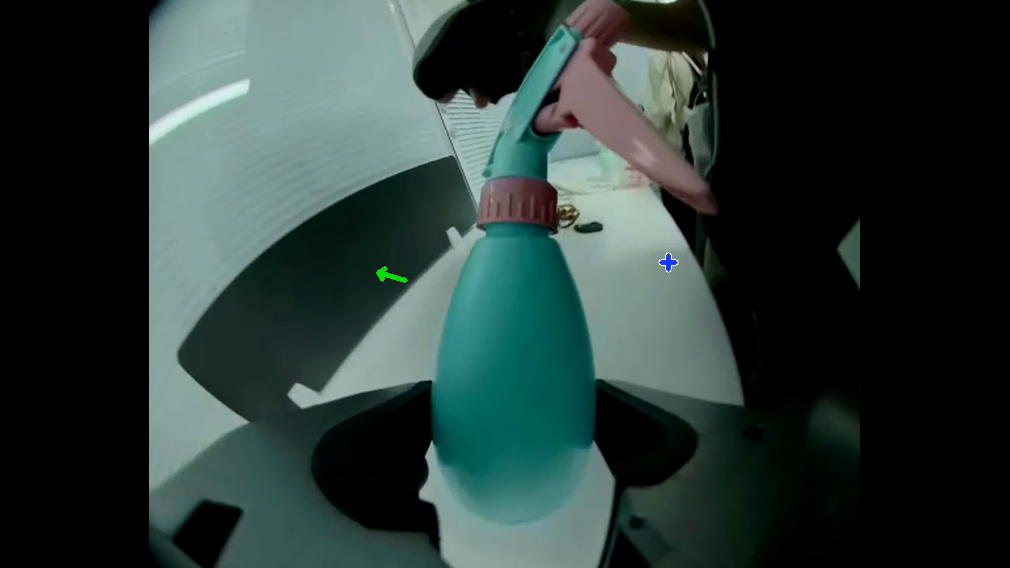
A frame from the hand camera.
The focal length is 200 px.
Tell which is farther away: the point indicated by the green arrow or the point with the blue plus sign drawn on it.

point indicated by the green arrow

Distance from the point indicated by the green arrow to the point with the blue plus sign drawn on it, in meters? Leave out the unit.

0.558

